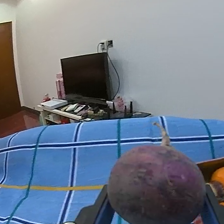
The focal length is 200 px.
Q: Work out how far the round purple root vegetable at pixel (157, 189) is from the camera's viewpoint. (Unit: millimeters) No need to be exact. Just the number.
A: 76
Q: Quick one: how much further out is the spot at (213, 50) than the spot at (180, 166)? (Unit: millimeters) No need to be exact. Just the number.
A: 1047
Q: How far away does the spot at (135, 28) sit from the point where this was shot? (Unit: millimeters) No need to be exact. Just the number.
A: 1558
Q: how far between the round purple root vegetable at pixel (157, 189) and the spot at (213, 50)
(Unit: millimeters) No need to be exact. Just the number.
A: 1309
Q: For this image, determine the depth of the spot at (88, 86). (Unit: millimeters) No need to be exact. Just the number.
A: 1959
